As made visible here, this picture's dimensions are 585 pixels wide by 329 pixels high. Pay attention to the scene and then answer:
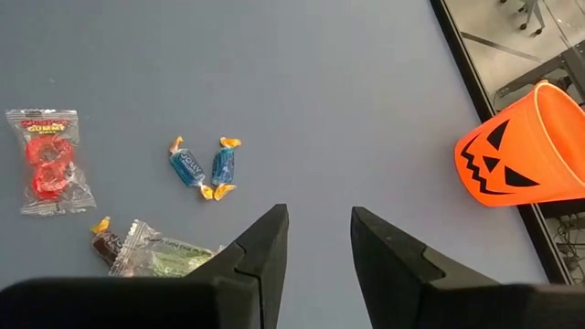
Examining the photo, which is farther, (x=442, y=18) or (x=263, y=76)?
(x=442, y=18)

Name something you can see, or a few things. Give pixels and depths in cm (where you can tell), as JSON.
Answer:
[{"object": "brown sweet", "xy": [108, 239], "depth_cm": 19.6}, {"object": "clear green-tinted packet", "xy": [169, 251]}]

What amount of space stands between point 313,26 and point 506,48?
3509mm

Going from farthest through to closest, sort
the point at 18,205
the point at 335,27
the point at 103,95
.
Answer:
the point at 335,27 → the point at 103,95 → the point at 18,205

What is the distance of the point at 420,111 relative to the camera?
1.397 ft

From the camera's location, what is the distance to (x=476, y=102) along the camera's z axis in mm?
501

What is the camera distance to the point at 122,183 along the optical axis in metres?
0.221

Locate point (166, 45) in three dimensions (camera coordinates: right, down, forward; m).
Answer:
(-0.122, -0.115, 0.278)

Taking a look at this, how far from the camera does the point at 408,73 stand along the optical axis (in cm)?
44.5

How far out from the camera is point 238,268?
0.199 feet

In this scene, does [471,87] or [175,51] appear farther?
[471,87]

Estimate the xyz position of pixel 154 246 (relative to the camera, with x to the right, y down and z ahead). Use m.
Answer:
(-0.101, 0.057, 0.209)

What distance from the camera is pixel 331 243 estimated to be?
0.283 metres

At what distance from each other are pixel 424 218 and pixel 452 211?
0.187 feet

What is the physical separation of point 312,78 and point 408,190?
178 mm

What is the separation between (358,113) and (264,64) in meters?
0.128

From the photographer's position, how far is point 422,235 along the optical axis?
342 millimetres

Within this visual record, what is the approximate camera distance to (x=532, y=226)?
0.437 metres
